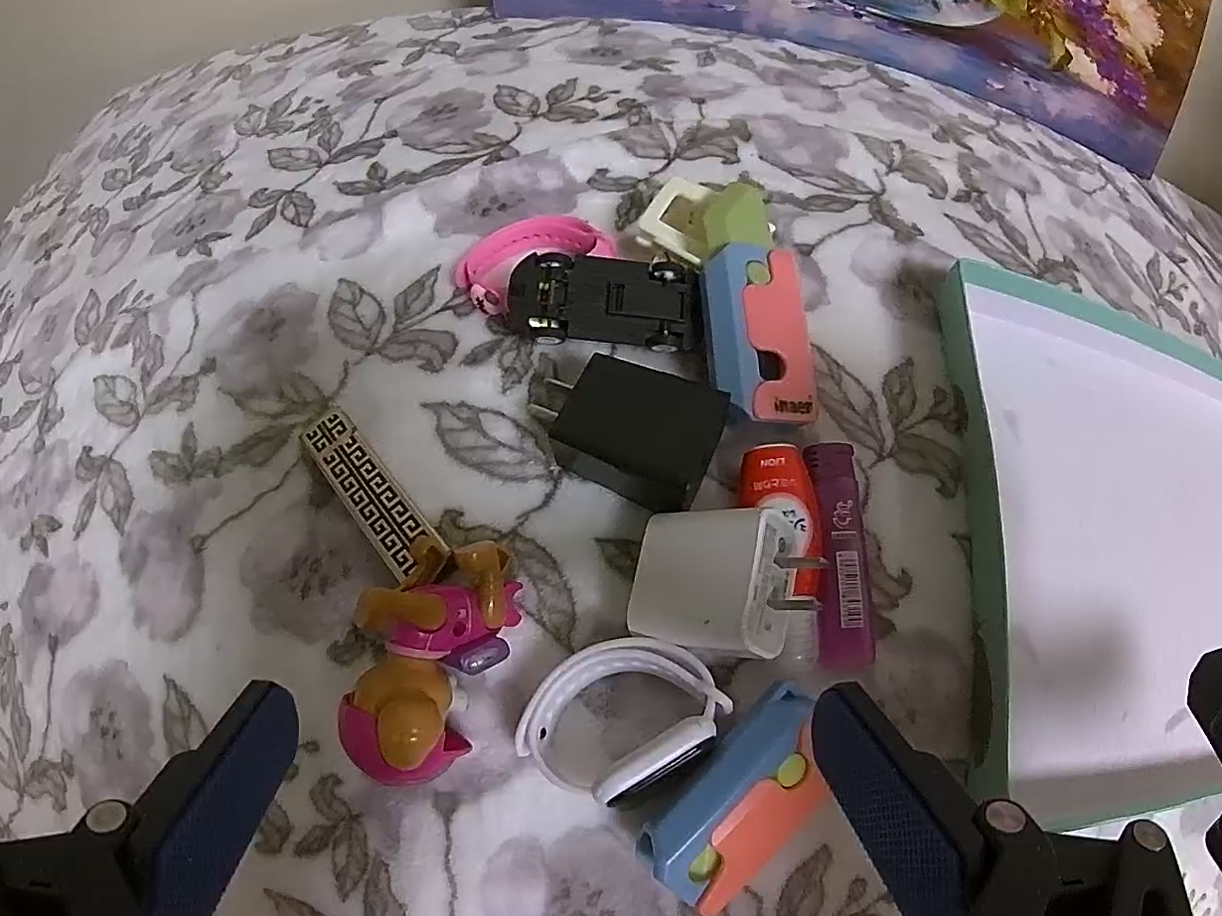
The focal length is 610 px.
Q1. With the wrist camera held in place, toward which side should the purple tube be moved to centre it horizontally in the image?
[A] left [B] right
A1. A

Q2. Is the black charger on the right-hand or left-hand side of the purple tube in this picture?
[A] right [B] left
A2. B

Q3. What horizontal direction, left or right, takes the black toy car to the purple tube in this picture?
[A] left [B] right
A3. B

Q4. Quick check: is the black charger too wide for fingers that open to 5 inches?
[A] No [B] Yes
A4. A

